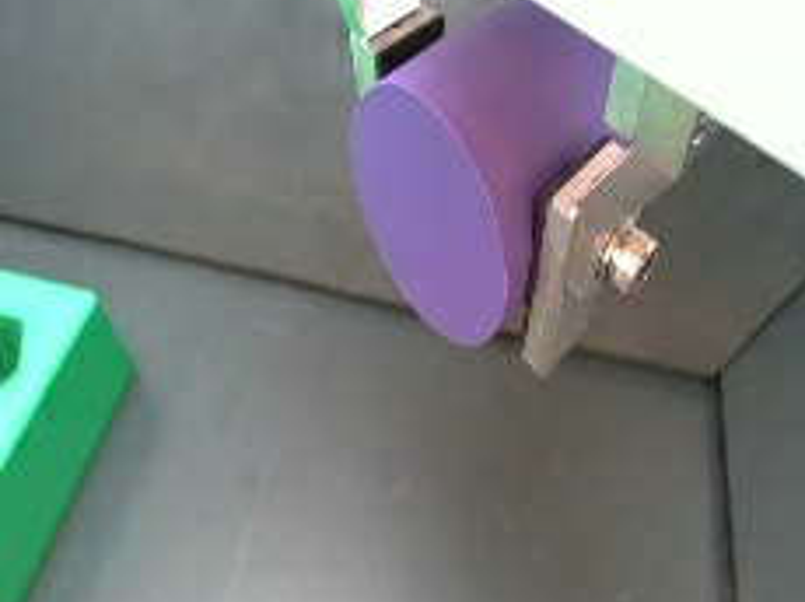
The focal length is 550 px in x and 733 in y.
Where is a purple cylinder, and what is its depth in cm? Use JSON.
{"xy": [456, 152], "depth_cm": 11.2}
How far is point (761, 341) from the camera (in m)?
0.311
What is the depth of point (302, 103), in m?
0.336
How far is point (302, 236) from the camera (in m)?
0.351
